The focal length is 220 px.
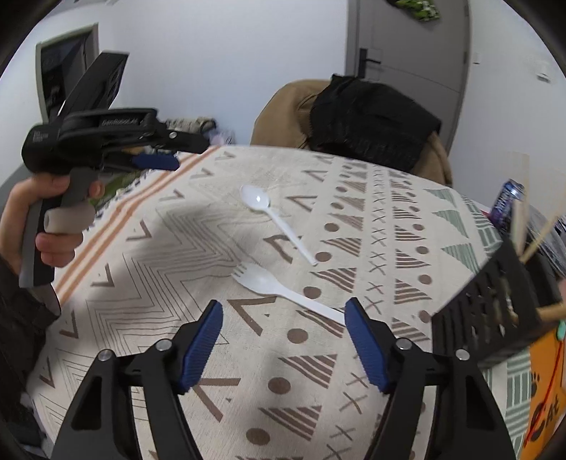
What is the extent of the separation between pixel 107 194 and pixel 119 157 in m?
2.414

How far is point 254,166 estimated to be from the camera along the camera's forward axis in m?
0.394

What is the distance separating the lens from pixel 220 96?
1.522m

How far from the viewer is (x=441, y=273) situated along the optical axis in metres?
0.213

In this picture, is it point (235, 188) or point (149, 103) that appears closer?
point (235, 188)

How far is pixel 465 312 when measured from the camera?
128mm

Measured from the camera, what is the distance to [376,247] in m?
0.246

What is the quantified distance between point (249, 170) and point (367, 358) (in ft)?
1.169

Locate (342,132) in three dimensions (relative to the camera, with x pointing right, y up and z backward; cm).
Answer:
(13.2, 21.7, -44.4)

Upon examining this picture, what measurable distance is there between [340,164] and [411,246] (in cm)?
22.5

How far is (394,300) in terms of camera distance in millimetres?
193

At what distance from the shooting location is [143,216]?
0.945 ft

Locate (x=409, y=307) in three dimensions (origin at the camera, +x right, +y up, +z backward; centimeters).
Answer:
(12.9, -7.6, -18.6)

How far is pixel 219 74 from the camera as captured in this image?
139.0 cm

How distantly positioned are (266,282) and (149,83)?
7.739ft

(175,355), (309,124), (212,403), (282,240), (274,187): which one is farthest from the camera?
(309,124)

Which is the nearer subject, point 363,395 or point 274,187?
point 363,395

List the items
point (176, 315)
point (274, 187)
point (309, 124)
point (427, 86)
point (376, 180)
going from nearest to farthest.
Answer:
point (176, 315)
point (274, 187)
point (376, 180)
point (309, 124)
point (427, 86)

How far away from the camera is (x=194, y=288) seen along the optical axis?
0.206 meters

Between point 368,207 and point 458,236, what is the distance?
6.18 inches

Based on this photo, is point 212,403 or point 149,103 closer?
point 212,403

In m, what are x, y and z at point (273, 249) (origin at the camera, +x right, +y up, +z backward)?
(-0.011, -0.021, -0.243)

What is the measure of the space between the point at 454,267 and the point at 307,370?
0.226m
